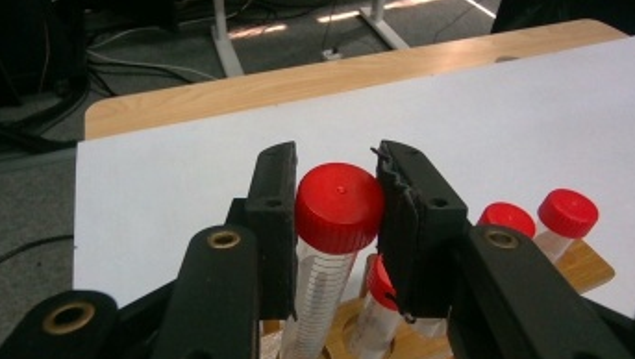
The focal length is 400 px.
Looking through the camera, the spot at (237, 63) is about 160 cm away.
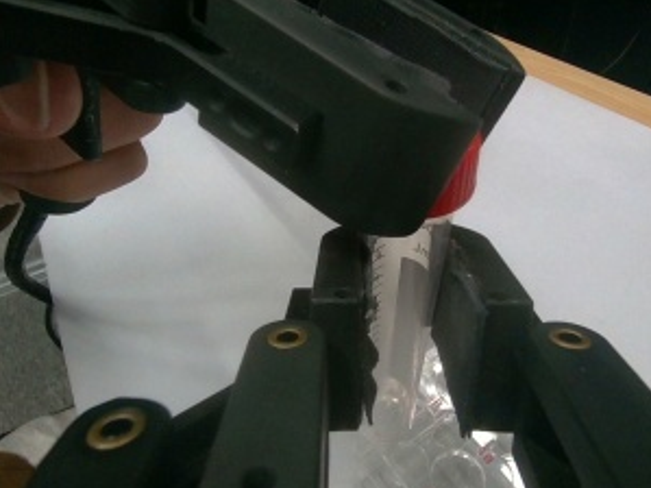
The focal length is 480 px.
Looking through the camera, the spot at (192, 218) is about 38 cm away.
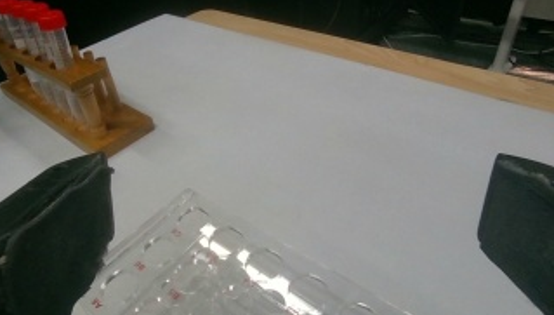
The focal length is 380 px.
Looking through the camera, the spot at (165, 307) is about 16 cm away.
